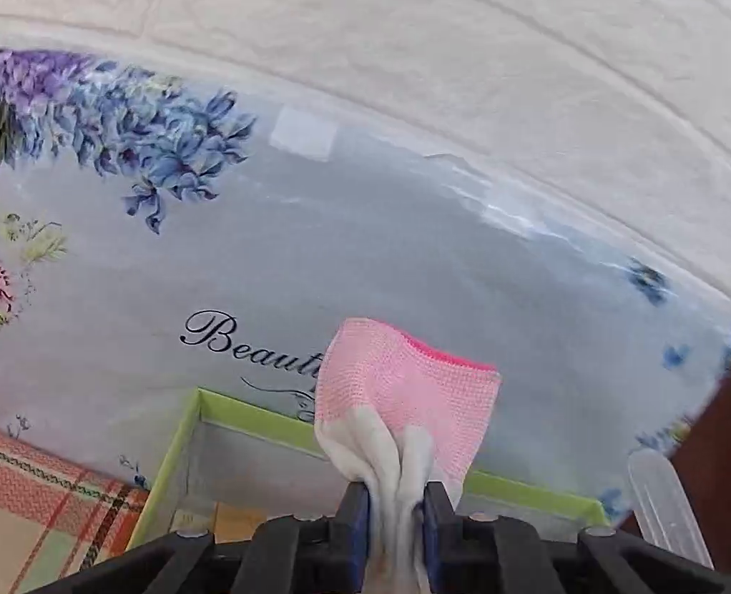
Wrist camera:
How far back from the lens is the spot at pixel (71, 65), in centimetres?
22.3 centimetres
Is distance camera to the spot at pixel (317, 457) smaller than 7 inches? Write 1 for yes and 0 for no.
0
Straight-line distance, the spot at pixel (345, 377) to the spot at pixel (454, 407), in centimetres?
3.8 centimetres
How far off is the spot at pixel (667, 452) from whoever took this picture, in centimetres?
30.6 centimetres
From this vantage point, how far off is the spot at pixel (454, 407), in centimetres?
16.8 centimetres
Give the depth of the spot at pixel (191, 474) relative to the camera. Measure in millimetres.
301 millimetres
